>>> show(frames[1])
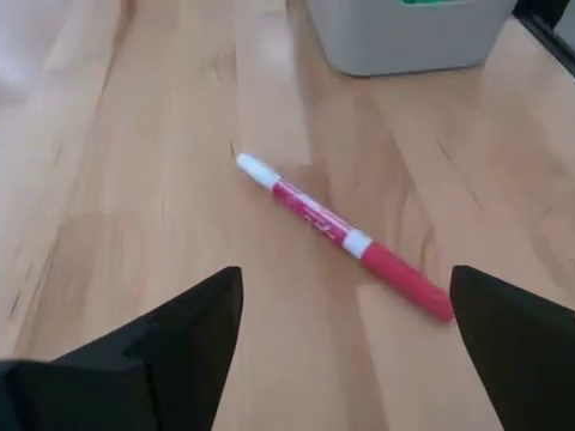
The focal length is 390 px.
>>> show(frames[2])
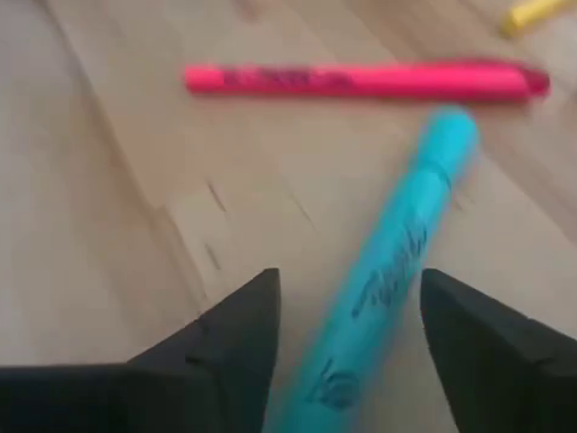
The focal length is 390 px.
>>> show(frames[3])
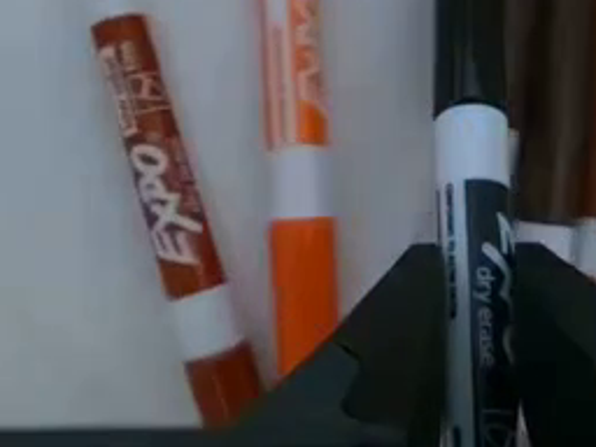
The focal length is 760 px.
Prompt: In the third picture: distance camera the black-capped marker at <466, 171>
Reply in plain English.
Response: Around 0.099 m.

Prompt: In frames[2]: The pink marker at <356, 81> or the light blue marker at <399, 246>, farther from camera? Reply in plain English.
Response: The pink marker is further away.

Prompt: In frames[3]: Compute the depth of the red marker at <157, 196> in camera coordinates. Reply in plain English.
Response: Depth: 0.130 m.

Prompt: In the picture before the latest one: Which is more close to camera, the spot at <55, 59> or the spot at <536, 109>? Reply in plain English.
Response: The spot at <536, 109>, by the look of it.

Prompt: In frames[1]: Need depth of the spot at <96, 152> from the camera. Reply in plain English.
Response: I'd say 0.239 m.

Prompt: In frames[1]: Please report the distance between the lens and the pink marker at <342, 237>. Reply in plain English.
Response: The camera is 0.182 m from the pink marker at <342, 237>.

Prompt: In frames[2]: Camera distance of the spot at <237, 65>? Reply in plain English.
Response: Somewhere near 0.162 m.

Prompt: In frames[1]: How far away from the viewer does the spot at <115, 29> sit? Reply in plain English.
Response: 0.331 m, roughly.

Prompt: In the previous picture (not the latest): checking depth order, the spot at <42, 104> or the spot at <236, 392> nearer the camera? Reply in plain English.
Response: The spot at <236, 392> is nearer.

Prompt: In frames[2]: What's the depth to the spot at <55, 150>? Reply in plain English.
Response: 0.147 m, roughly.

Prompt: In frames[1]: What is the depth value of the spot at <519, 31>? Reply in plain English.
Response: Around 0.317 m.

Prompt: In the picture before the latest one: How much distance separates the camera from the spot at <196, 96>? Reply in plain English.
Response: It's about 0.155 m away.

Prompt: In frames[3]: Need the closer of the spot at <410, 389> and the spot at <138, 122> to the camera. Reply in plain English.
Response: The spot at <410, 389> sits closer.

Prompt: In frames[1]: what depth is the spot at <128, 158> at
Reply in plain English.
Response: It's about 0.234 m away.

